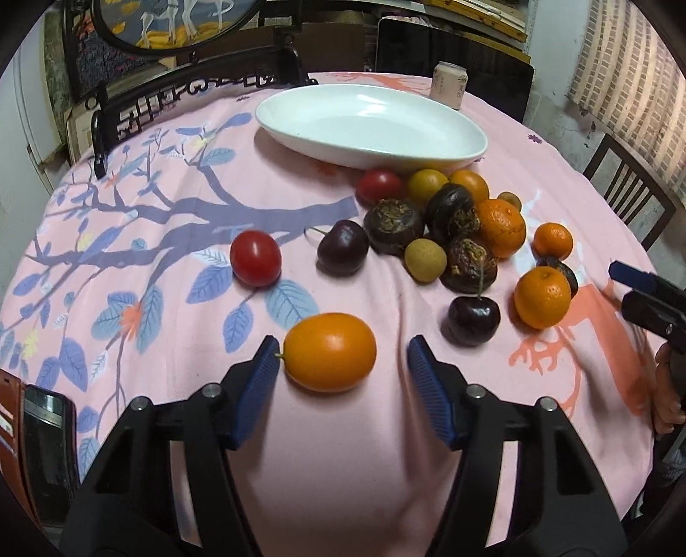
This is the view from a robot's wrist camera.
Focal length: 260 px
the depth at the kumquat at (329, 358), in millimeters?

About 97 millimeters from the camera.

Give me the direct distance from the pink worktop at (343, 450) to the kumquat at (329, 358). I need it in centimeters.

Best guess: 4.7 centimeters.

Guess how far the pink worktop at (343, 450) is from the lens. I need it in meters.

About 0.098 meters.

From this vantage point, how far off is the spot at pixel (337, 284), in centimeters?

It's about 15.2 centimeters away.

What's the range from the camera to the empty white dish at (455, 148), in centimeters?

It's roughly 26.2 centimeters from the lens.

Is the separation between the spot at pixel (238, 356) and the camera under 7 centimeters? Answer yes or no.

No.

